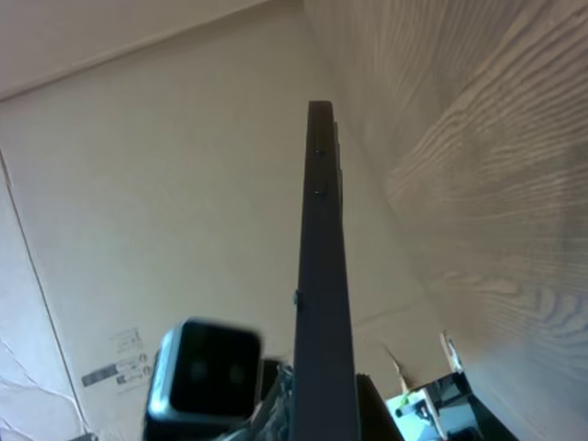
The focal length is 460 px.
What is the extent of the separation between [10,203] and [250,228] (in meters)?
0.449

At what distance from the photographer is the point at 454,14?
0.304m

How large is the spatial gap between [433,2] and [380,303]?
1.977ft

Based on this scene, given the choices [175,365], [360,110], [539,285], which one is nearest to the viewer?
[175,365]

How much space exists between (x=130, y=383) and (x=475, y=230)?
697mm

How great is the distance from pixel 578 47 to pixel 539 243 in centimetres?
15.2

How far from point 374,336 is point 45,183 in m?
0.676

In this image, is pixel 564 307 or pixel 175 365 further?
pixel 564 307

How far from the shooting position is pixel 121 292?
34.37 inches

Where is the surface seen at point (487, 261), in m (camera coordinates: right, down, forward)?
(0.189, 0.040, 0.430)

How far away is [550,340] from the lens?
0.353 meters

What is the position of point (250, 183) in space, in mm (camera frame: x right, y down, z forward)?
(-80, -69, 877)

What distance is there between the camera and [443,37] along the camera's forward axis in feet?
1.100

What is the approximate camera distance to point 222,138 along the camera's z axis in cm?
88.9

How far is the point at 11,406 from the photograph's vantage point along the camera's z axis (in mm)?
864

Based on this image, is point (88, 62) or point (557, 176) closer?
point (557, 176)

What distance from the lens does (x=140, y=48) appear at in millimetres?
874

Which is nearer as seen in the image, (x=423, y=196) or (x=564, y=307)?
(x=564, y=307)

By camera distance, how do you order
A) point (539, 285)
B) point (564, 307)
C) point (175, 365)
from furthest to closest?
1. point (539, 285)
2. point (564, 307)
3. point (175, 365)

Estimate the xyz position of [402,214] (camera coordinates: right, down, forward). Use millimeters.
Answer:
(184, -9, 759)

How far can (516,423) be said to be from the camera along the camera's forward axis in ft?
1.829

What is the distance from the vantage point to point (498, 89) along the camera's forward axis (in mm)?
284

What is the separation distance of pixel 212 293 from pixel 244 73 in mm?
423
